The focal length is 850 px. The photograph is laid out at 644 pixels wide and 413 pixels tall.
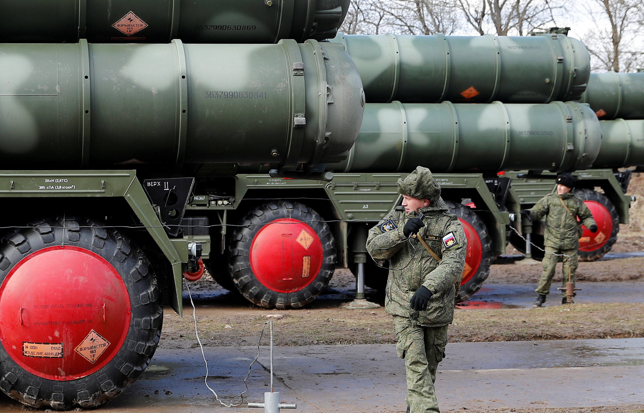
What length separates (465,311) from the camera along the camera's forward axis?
1144 centimetres

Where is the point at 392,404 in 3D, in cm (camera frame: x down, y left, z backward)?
(151, -54, -647)

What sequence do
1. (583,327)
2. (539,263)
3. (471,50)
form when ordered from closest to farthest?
1. (583,327)
2. (471,50)
3. (539,263)

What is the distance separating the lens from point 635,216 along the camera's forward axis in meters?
27.9

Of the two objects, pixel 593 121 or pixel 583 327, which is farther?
pixel 593 121

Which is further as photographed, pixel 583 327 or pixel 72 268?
pixel 583 327

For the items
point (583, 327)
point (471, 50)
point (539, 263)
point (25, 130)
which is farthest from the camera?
point (539, 263)

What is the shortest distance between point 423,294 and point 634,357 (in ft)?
13.7

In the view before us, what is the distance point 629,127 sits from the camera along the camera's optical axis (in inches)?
660

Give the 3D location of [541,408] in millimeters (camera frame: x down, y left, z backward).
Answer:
(1514, -1650, -6389)

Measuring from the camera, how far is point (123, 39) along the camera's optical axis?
251 inches

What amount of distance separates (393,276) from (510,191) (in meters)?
7.93

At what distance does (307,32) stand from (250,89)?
771 millimetres

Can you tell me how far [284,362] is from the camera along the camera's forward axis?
8139 millimetres

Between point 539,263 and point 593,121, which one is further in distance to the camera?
point 539,263

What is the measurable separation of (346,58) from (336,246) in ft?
18.6

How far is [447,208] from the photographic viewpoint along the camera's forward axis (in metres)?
5.83

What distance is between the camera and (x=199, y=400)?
6533mm

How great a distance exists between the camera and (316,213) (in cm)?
1189

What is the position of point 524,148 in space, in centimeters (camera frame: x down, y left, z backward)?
(-87, -301, -1260)

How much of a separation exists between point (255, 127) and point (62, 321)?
192cm

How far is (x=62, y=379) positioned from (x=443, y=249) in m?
2.80

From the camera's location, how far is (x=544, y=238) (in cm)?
1354
